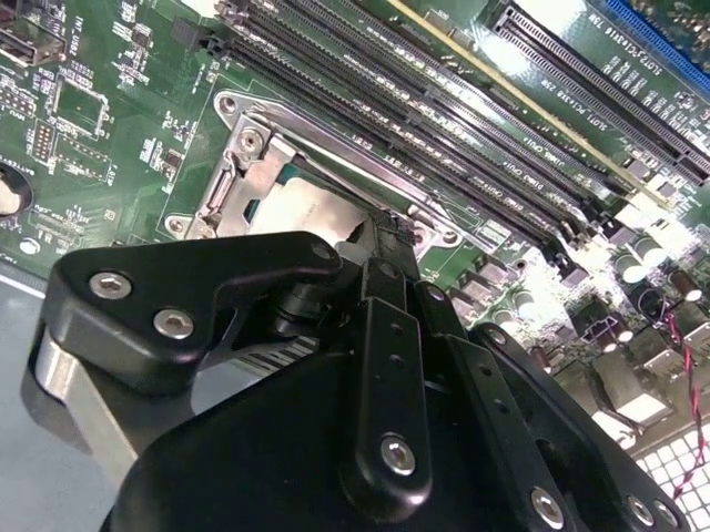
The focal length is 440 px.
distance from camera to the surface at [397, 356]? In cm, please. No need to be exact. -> Around 8cm.
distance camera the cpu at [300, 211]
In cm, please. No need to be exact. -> The depth is 16cm.
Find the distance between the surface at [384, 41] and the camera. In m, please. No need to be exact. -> The surface at [384, 41] sits about 0.13m away.
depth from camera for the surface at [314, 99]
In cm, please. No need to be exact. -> 14cm or so.
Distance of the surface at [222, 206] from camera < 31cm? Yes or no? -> yes
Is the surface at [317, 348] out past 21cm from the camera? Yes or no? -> no
